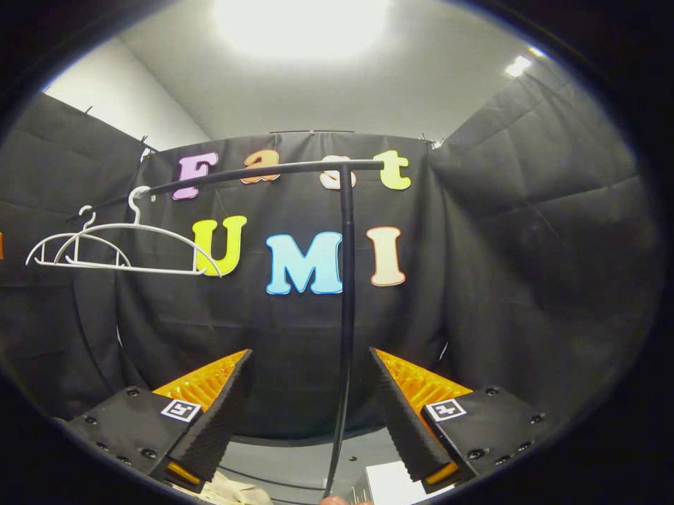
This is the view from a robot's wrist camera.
The camera's distance to point (273, 277) comes out to 1006 mm.
Of point (223, 271) and point (377, 154), nearest the camera position is point (223, 271).
The camera's distance to point (162, 251) comes out to 1020 mm.
Point (377, 154) and point (162, 251) sit about 1396 mm from each other.
